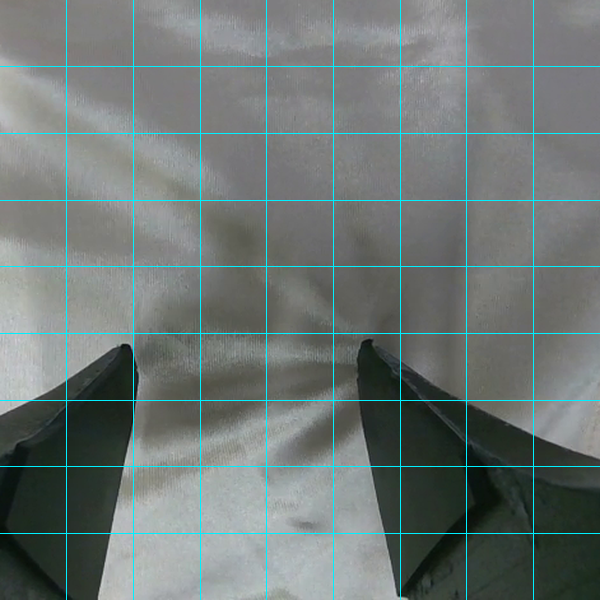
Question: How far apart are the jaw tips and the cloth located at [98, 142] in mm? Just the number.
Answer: 69

